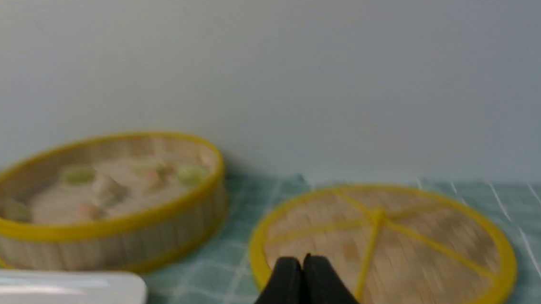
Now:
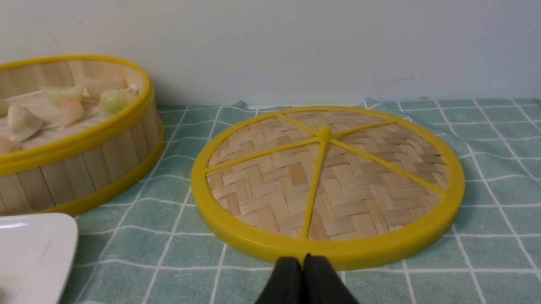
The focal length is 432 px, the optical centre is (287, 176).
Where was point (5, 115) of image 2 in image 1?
[92, 182]
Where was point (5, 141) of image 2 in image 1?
[91, 206]
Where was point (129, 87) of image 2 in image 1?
[202, 161]
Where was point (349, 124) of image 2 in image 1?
[401, 203]
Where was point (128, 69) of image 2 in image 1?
[201, 145]
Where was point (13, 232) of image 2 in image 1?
[91, 287]
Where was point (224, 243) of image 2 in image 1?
out of view
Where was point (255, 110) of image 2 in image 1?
[312, 186]
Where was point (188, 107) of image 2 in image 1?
[251, 178]
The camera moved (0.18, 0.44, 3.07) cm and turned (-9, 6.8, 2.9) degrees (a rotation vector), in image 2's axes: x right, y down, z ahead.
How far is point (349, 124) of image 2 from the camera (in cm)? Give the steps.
Match in image 1: (401, 203)
Lens distortion: small
With the camera's turn undone = (401, 203) rotated by (9, -6.8, -2.9) degrees = (347, 131)
Parallax in y = 131 - 124 = 7 px, too small to triangulate
Depth by eye ~ 45.7 cm
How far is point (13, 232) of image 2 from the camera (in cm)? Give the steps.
Match in image 1: (91, 287)
Lens distortion: small
With the camera's turn undone = (91, 287) rotated by (9, -6.8, -2.9) degrees = (37, 233)
Parallax in x = 37 - 13 = 24 px
Pixels from centre = 37 - 287 = -250 px
Depth = (focal length * move right - pixels from centre * move ahead) / parallax = (432 * 0.18 - (-250) * 3.07) / 24 = (77.76 - (-767.5)) / 24 = 845.26 / 24 = 35.2 cm
